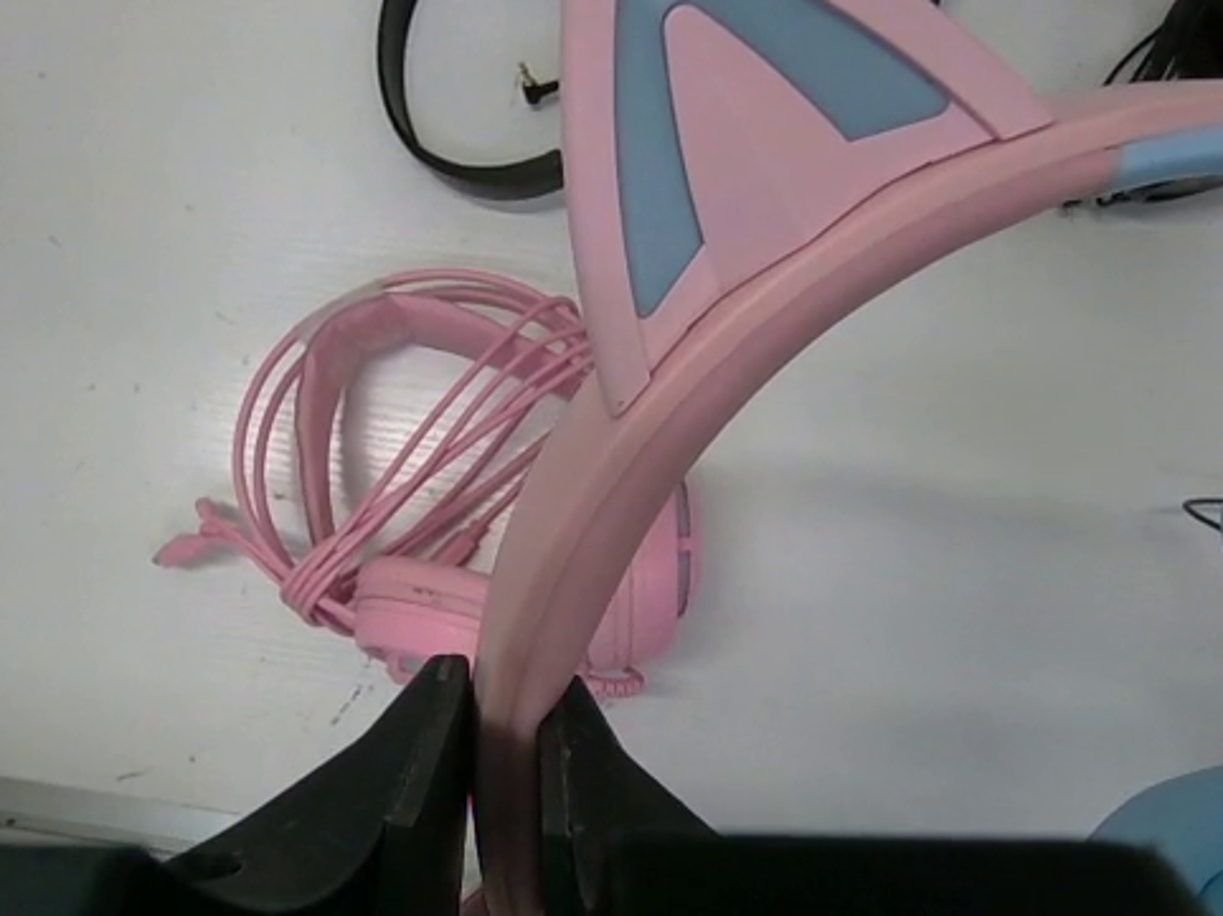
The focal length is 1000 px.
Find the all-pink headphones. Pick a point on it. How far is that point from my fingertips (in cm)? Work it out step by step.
Where the fingertips would meet: at (504, 683), depth ≈ 14.9 cm
All-pink headphones: at (407, 602), depth ≈ 38.9 cm
Ahead = object depth − fingertip depth = 38.9 − 14.9 = 24.0 cm
Right of the fingertips ≈ -4.8 cm
Down from the fingertips ≈ -0.5 cm
Straight-line distance = √(ahead² + right² + down²) = √(24.0² + (-4.8)² + (-0.5)²) = 24.5 cm
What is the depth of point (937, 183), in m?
0.10
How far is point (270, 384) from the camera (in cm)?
47.6
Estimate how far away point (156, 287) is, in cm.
49.2
